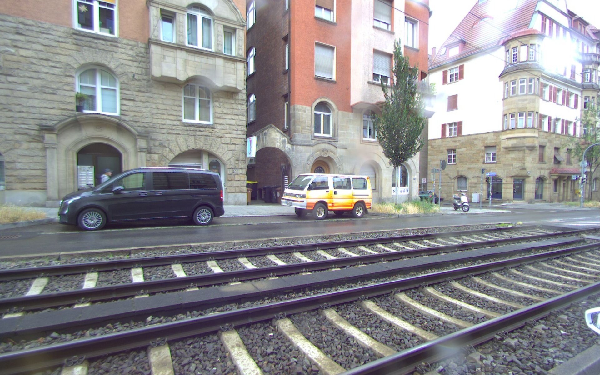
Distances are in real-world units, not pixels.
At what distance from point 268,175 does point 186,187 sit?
35.3 ft

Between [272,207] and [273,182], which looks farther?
[273,182]

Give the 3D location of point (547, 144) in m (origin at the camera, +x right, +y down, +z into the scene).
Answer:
(27.41, -4.86, 34.48)

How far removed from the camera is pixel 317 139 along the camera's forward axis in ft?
61.2

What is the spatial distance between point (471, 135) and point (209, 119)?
106 ft

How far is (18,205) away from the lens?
11540 millimetres

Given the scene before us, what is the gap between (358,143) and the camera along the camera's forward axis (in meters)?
20.3

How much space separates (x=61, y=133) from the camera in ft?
40.4

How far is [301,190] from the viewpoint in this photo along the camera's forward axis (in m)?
12.8

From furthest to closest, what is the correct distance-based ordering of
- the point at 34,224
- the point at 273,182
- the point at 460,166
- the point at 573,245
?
the point at 460,166 → the point at 273,182 → the point at 34,224 → the point at 573,245

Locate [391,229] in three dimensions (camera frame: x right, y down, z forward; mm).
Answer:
(2878, 1225, 9958)

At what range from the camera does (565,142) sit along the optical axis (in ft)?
106

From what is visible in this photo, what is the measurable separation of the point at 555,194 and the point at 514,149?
965cm

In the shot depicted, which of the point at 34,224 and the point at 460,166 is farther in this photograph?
the point at 460,166

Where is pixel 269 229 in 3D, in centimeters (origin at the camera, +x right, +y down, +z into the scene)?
(-105, 121, 970)

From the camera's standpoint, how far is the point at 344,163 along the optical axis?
1980 cm

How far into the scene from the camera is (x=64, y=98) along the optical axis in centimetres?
1233

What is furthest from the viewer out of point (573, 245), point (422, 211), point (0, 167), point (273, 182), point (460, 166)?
point (460, 166)

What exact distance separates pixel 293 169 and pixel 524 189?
28242mm

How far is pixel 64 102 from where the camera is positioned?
1228 cm

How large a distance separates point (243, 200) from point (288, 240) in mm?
8909

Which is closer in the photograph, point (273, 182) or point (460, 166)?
point (273, 182)

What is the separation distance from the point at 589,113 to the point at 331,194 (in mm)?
43351
